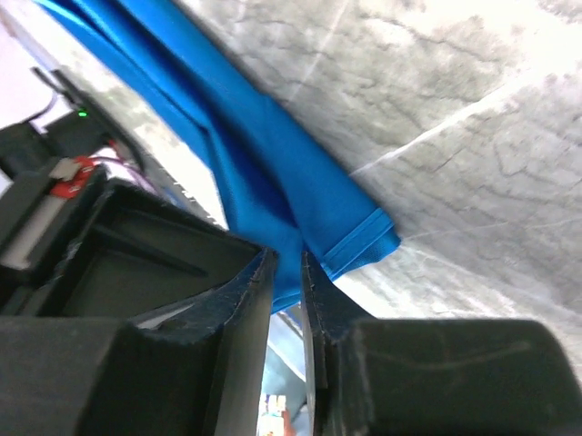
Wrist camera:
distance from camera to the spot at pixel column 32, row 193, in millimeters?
The depth is 126 millimeters.

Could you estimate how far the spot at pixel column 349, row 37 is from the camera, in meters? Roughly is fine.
That's 0.10 meters.

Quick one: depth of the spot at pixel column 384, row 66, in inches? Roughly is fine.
Roughly 4 inches from the viewpoint.

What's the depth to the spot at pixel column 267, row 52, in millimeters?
Its depth is about 134 millimeters.

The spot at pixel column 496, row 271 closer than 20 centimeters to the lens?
Yep

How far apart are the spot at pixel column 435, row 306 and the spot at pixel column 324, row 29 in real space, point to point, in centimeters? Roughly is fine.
Around 13 centimeters.

